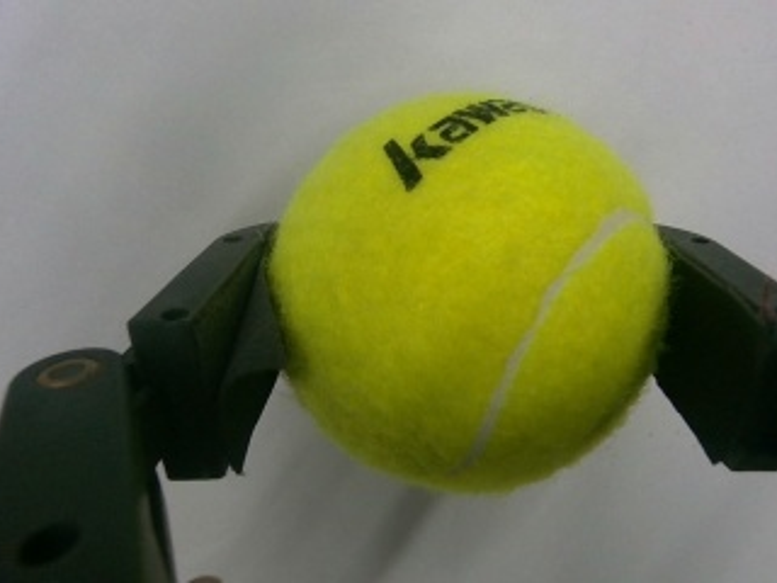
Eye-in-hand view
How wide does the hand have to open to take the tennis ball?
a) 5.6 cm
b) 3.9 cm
a
